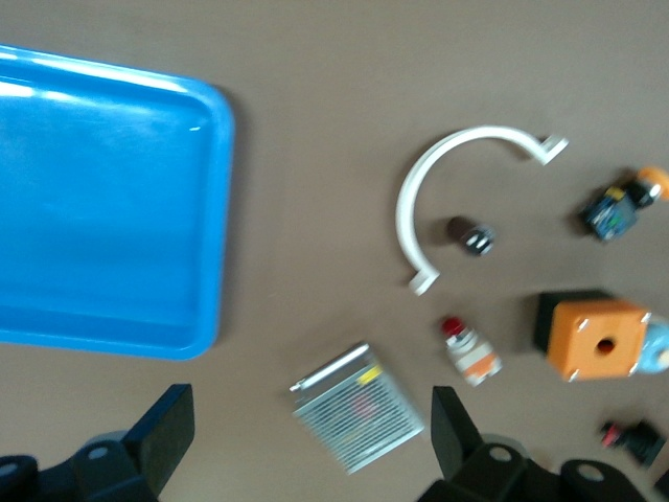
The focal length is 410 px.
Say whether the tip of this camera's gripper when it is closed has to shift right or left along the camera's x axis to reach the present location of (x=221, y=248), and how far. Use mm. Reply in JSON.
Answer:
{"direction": "left", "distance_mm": 98}

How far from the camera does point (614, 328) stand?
0.397m

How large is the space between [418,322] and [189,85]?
0.323 metres

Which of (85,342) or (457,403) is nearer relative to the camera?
(457,403)

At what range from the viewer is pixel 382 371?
1.395 ft

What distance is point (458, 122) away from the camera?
0.385m

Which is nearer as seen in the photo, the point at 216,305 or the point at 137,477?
the point at 137,477

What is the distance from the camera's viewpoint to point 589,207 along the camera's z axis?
0.414m

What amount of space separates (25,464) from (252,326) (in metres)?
0.337

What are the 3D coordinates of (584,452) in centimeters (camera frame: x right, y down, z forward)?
(32.6, 26.0, 53.0)

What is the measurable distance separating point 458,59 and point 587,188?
0.191 metres

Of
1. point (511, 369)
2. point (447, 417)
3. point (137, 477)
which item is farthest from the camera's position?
point (511, 369)

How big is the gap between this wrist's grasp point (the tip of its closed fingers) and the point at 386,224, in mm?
271

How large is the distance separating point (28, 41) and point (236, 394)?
0.387m

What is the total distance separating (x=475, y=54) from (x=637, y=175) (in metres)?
0.214

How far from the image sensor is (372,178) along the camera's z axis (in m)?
0.396

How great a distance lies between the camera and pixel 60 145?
0.363 metres

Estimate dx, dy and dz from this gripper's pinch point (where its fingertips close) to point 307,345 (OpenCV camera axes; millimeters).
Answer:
(-23, 37, 283)

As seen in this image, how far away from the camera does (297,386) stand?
0.456 metres

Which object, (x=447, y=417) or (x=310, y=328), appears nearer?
(x=447, y=417)

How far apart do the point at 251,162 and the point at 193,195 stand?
6.3 cm

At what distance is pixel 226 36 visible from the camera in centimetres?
34.9

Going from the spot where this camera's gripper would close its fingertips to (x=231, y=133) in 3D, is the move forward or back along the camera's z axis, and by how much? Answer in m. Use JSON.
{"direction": "forward", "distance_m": 0.182}

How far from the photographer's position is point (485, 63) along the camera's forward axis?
0.371 metres

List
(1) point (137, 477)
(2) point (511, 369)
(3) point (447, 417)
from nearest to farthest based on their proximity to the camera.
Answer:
(1) point (137, 477) < (3) point (447, 417) < (2) point (511, 369)

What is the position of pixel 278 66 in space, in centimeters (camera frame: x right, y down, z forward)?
(-5.3, -16.8, 35.9)

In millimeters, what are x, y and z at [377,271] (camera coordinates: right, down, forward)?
(42, 17, 427)
